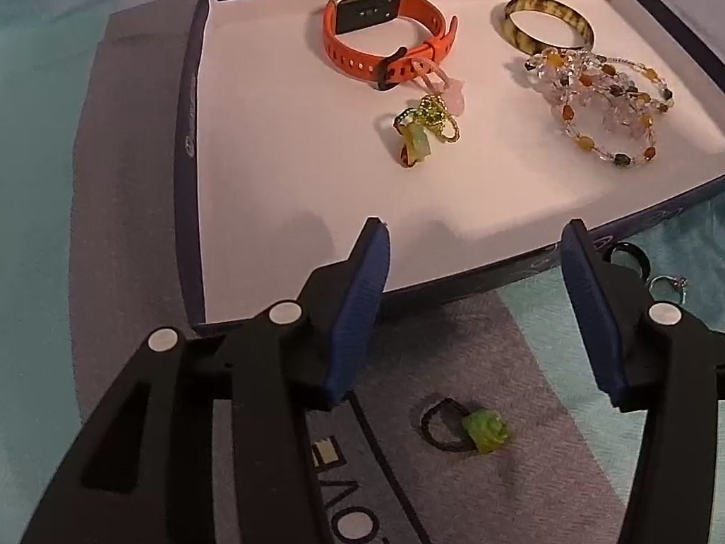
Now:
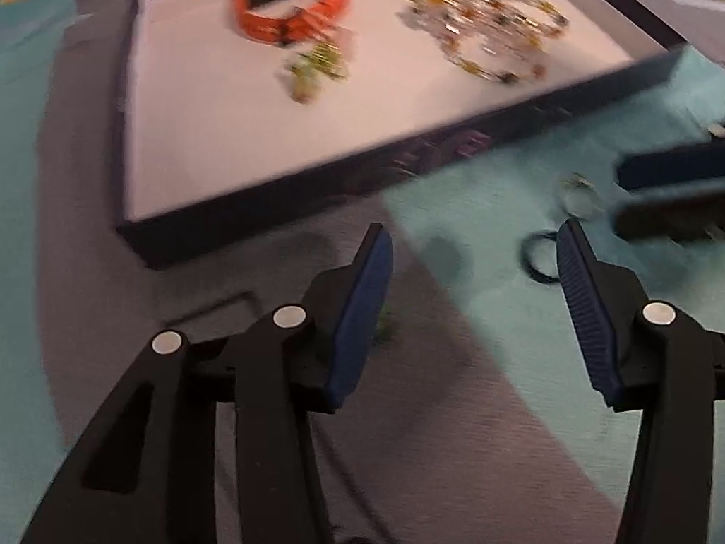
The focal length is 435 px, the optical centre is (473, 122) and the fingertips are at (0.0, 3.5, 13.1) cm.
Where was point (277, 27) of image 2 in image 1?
[375, 66]
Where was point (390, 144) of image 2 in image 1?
[529, 248]
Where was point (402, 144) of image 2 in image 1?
[543, 250]
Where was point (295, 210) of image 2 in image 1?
[411, 310]
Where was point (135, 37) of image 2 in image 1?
[202, 50]
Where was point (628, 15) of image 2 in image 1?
out of view
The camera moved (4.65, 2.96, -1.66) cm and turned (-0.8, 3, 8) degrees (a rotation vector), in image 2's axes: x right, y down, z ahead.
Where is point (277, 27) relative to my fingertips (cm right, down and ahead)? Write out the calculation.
Match in image 1: (375, 66)
Lens distortion: too large to triangulate
Depth ≈ 21.5 cm
Right of the camera ≈ -10.7 cm
Down from the camera ≈ -5.1 cm
Offset = (right, down, depth) − fingertips = (-10.7, -5.1, 21.5) − (0.0, 3.5, 13.1) = (-10.7, -8.6, 8.4) cm
Between the fingers? no
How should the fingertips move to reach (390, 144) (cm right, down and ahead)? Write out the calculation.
Match in image 1: (529, 248)
Lens distortion: small
With the camera's turn undone = (529, 248) rotated by (0.8, -3, -8) degrees = (522, 233)
Parallax in x = 522 − 390 = 132 px
Pixels from centre = 522 − 473 = 49 px
Depth = (focal length × move right − pixels from centre × move ahead) / parallax = (435 × 4.65 − 49 × (-1.66)) / 132 = (2022.75 − (-81.34)) / 132 = 2104.09 / 132 = 15.9 cm
Right of the camera = (x − centre x) × depth / focal length = (390 − 473) × 15.9 / 435 = -3.0 cm
Down from the camera = (y − centre y) × depth / focal length = (144 − 122) × 15.9 / 435 = 0.8 cm
Offset = (right, down, depth) − fingertips = (-3.0, 0.8, 15.9) − (0.0, 3.5, 13.1) = (-3.0, -2.7, 2.8) cm
Between the fingers? no
